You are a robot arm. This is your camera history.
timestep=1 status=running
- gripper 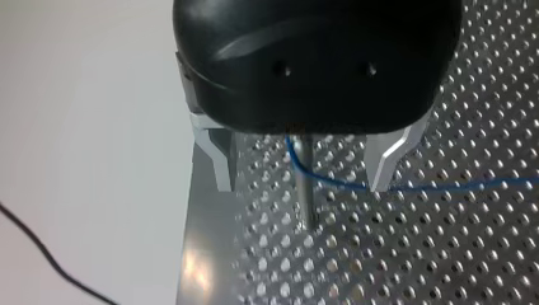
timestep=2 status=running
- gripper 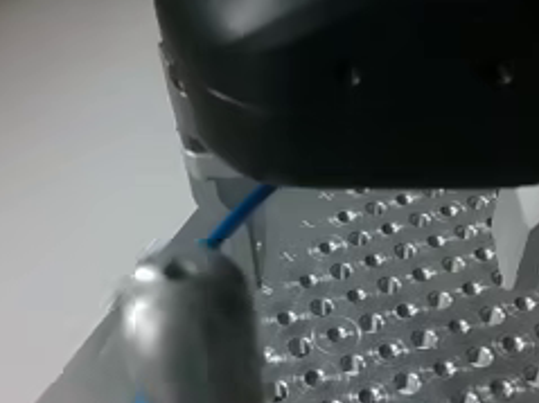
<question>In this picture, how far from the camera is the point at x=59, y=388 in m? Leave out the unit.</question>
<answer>0.237</answer>
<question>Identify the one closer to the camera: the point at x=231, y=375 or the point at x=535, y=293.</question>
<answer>point at x=231, y=375</answer>
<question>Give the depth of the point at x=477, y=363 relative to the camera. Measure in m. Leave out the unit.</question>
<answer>0.233</answer>
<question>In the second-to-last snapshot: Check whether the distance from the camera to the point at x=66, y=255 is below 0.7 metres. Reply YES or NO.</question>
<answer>YES</answer>
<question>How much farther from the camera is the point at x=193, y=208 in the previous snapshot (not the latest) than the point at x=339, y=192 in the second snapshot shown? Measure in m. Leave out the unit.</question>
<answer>0.059</answer>
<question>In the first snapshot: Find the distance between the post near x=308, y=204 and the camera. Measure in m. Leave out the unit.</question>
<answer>0.290</answer>
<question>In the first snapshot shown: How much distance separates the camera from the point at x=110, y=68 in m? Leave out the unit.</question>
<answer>0.435</answer>
